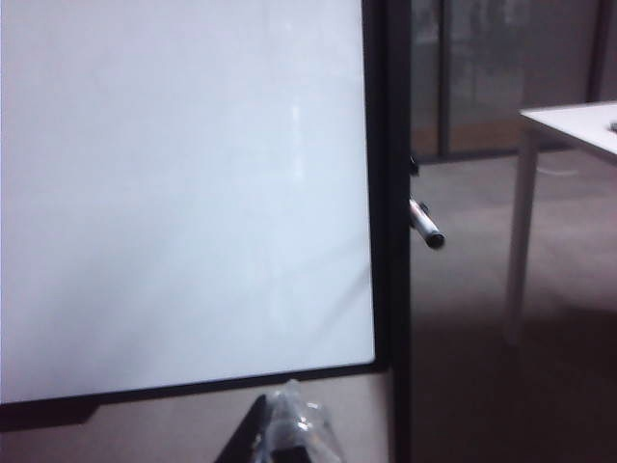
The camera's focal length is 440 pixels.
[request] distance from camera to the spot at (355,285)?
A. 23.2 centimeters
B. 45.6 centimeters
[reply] B
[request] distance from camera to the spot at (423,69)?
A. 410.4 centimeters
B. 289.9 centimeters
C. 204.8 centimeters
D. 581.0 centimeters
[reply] B
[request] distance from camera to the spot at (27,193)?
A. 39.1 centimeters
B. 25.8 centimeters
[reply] A
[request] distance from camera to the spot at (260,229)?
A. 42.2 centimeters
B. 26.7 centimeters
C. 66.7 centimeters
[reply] A
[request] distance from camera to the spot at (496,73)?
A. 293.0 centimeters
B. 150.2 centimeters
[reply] A
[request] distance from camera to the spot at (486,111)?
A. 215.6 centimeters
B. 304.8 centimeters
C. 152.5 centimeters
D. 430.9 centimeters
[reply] B
